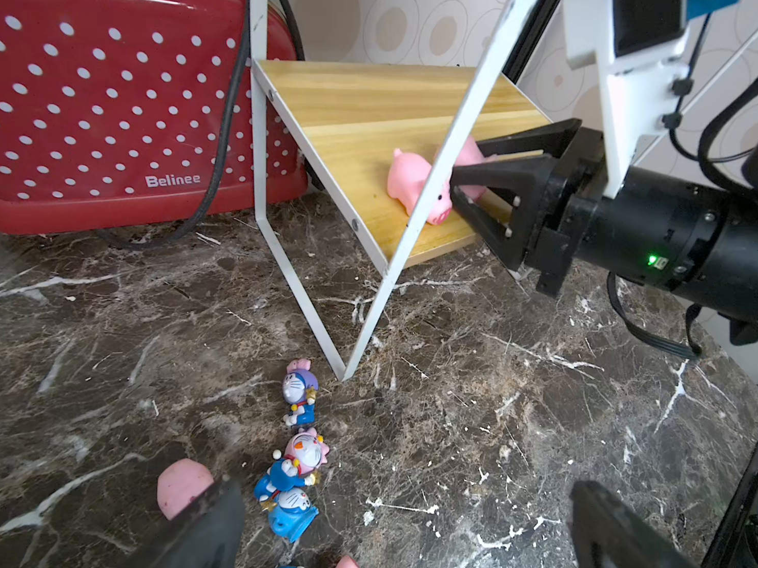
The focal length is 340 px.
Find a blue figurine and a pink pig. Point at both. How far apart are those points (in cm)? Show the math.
Blue figurine: at (293, 512), depth ≈ 23.7 cm
Pink pig: at (410, 167), depth ≈ 21.5 cm
Gap across the image ≈ 22.9 cm
Depth gap = 23.7 - 21.5 = 2.2 cm
Total distance = √(gap across the image² + depth gap²) = √(22.9² + 2.2²) = 23.0 cm
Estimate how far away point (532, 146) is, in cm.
22.8
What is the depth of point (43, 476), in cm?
22.7
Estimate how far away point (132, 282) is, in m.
0.311
